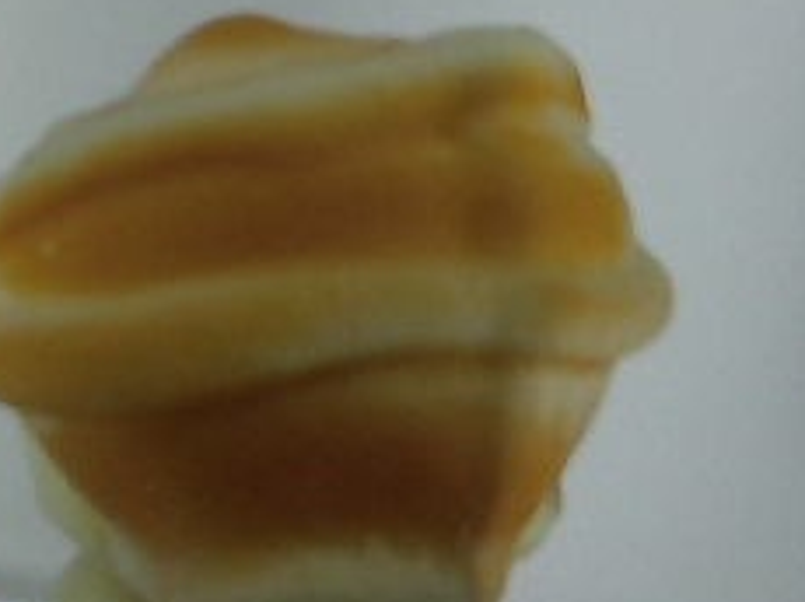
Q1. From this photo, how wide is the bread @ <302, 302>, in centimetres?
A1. Roughly 5.2 centimetres

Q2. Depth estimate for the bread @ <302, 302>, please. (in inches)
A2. Roughly 5.0 inches

